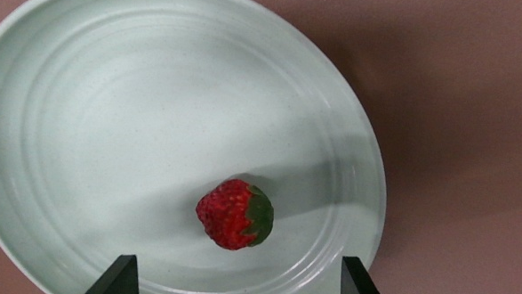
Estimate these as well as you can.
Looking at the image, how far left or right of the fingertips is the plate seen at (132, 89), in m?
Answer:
0.052 m left.
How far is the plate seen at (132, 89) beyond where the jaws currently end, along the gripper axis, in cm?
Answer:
~0.6 cm.
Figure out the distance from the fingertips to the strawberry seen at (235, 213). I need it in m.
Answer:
~0.029 m.
